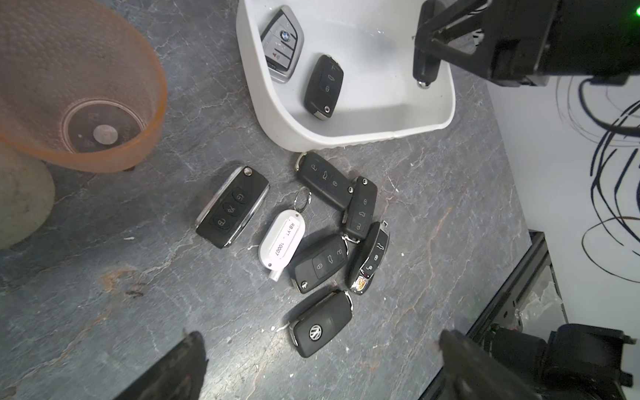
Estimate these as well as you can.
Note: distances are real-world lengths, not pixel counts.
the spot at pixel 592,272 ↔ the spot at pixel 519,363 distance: 337 millimetres
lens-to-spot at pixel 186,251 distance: 196 millimetres
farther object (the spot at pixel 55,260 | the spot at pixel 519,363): The spot at pixel 519,363
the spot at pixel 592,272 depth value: 502 millimetres
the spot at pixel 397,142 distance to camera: 337 millimetres
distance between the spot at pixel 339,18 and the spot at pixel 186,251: 288 millimetres
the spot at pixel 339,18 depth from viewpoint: 295 millimetres
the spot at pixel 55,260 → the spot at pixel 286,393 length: 198 millimetres
